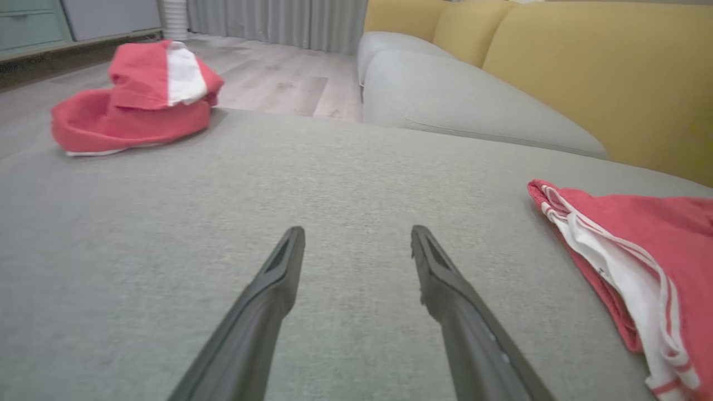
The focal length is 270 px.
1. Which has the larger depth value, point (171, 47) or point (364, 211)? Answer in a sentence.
When point (171, 47) and point (364, 211) are compared by camera distance, the farther is point (171, 47).
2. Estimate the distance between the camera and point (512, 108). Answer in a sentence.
The distance between the camera and point (512, 108) comes out to 69.0 cm.
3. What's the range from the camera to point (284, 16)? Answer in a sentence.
From the viewpoint of this photo, point (284, 16) is 307.1 cm away.
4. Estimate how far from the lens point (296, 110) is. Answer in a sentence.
The camera depth at point (296, 110) is 148.3 cm.
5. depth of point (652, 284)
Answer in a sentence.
The camera sees point (652, 284) at a depth of 17.0 cm.
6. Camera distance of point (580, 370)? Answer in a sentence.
The distance between the camera and point (580, 370) comes out to 15.1 cm.
